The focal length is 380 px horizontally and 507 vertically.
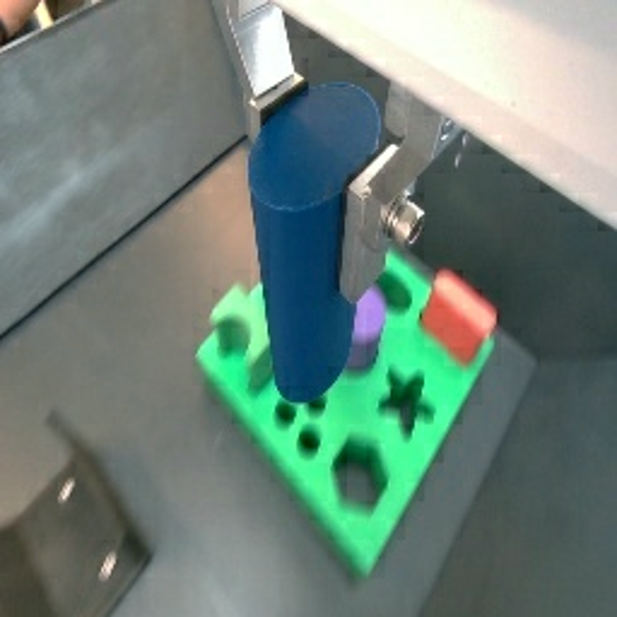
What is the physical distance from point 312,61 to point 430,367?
345 mm

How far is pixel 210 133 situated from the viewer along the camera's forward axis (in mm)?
592

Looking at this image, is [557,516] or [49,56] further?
[49,56]

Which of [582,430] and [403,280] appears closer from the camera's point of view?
[582,430]

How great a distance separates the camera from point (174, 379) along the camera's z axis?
43.8cm

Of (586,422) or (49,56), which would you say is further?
(49,56)

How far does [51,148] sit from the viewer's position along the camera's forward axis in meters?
0.479

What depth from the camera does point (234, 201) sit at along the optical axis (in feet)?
1.839

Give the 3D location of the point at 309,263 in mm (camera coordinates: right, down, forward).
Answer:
(3, -11, 124)

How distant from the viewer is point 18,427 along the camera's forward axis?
411 millimetres

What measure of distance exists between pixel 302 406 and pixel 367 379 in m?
0.071

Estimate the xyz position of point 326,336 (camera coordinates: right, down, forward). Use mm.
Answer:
(10, 9, 155)

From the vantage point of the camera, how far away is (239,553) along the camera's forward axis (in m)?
0.363

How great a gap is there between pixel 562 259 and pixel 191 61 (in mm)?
536

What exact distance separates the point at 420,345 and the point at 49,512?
39.9cm

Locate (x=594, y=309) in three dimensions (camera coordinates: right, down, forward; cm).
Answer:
(30.8, 0.1, 39.2)

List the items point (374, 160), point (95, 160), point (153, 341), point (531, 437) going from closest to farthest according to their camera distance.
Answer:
point (374, 160), point (531, 437), point (153, 341), point (95, 160)

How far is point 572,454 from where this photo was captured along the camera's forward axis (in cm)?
35.0

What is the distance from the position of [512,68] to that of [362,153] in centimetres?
5.4

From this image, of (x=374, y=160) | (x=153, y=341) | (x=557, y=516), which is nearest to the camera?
(x=374, y=160)

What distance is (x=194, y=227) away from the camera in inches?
21.19

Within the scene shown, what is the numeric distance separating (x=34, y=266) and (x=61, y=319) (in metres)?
0.061

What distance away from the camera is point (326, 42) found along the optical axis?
1.586 ft
